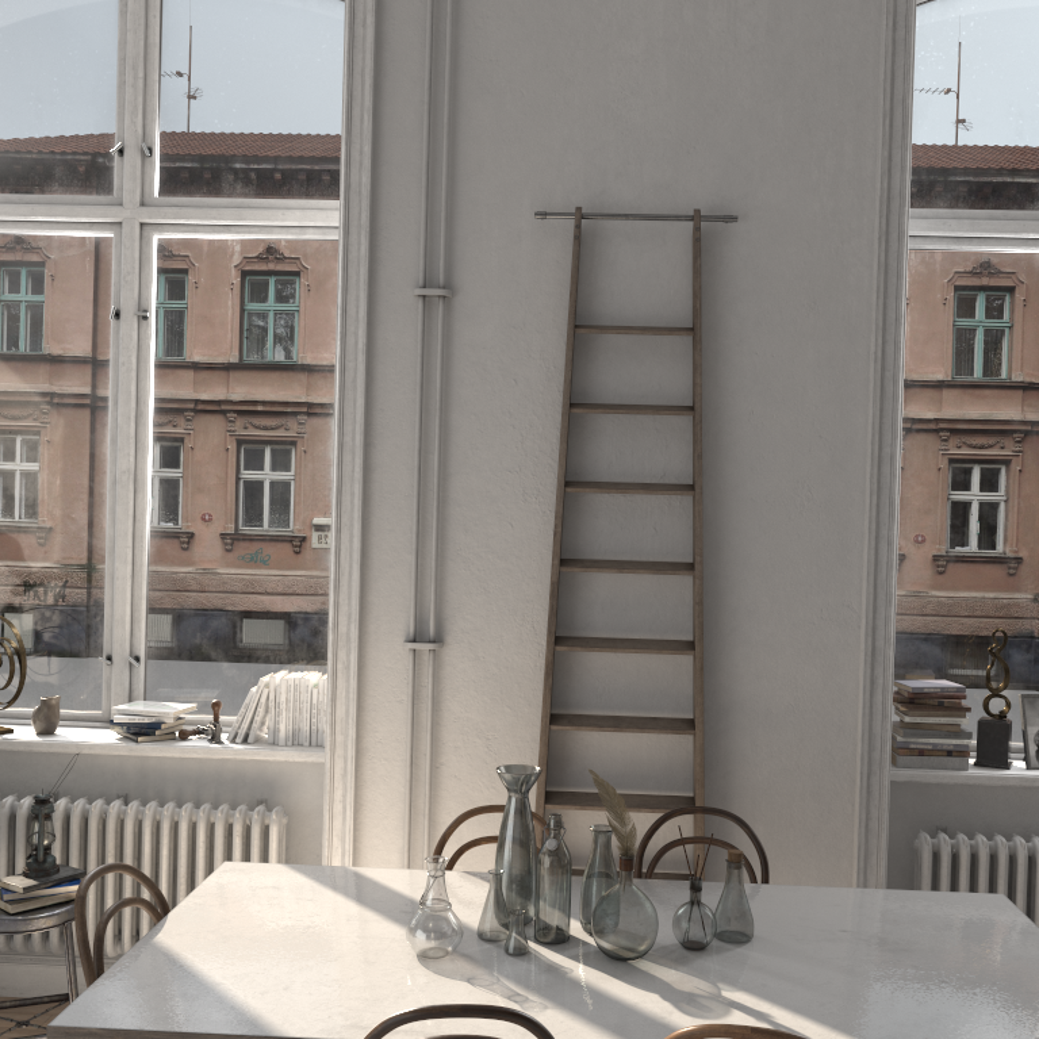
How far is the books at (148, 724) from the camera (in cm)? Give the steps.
Opposite edges: (112, 722), (182, 724)
Actual size ≈ 25.6 cm
Size in the image = √((182 − 112)² + (724 − 722)²) = 70 px
Focal length ≈ 1200 px
Distance from the camera = focal length × actual size / size in the image = 1200 × 25.6 / 70 = 438.9 cm
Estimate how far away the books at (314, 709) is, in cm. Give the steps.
Opposite edges: (316, 671), (315, 746)
Actual size ≈ 27.1 cm
Size in the image = √((316 − 315)² + (746 − 671)²) = 75 px
Distance from the camera = focal length × actual size / size in the image = 1200 × 27.1 / 75 = 433.6 cm
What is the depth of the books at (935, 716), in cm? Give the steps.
Opposite edges: (895, 714), (967, 717)
Actual size ≈ 25.8 cm
Size in the image = √((967 − 895)² + (717 − 714)²) = 72 px
Distance from the camera = focal length × actual size / size in the image = 1200 × 25.8 / 72 = 430.0 cm
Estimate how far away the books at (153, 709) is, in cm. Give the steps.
Opposite edges: (112, 707), (191, 712)
Actual size ≈ 28.8 cm
Size in the image = √((191 − 112)² + (712 − 707)²) = 79 px
Distance from the camera = focal length × actual size / size in the image = 1200 × 28.8 / 79 = 437.5 cm
